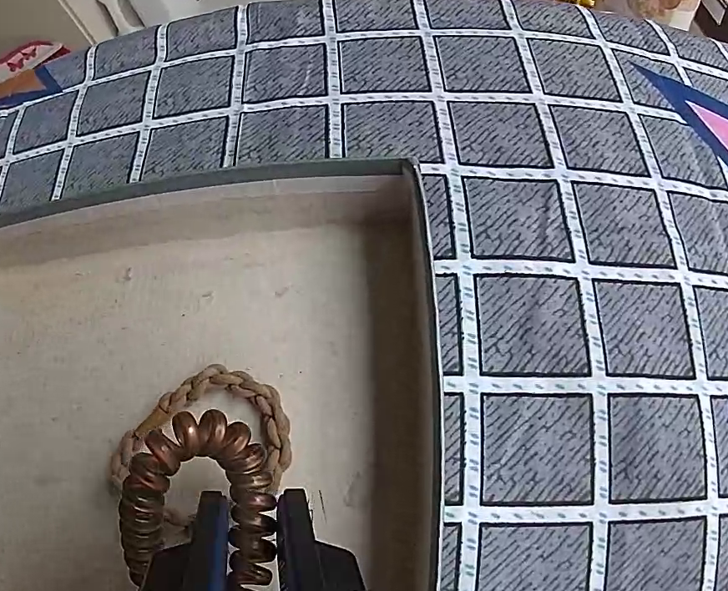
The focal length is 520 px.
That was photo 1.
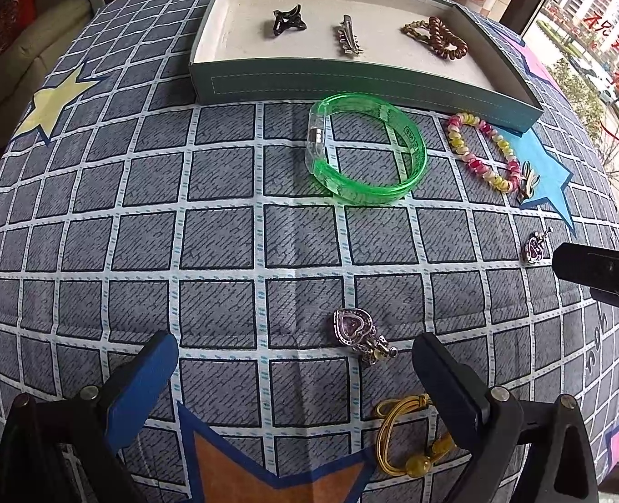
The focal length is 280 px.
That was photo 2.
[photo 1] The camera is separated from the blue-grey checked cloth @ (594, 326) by 15.9 centimeters.
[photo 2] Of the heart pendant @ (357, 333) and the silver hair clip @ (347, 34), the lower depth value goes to the heart pendant.
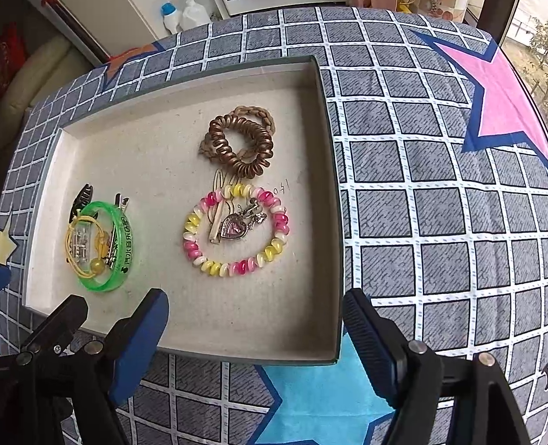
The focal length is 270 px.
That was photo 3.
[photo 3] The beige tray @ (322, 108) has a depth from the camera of 16.9 centimeters.
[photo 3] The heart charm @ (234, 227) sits 18.0 centimeters from the camera.
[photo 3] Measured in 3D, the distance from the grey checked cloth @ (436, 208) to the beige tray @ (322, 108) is 10.5 centimeters.
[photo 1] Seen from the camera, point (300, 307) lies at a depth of 16.6 centimeters.
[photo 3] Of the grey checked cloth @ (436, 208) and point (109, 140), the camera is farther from point (109, 140).
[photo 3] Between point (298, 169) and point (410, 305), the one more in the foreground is point (410, 305).
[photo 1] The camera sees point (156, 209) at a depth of 16.3 centimeters.
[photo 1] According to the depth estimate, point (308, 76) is 20.9 centimeters from the camera.
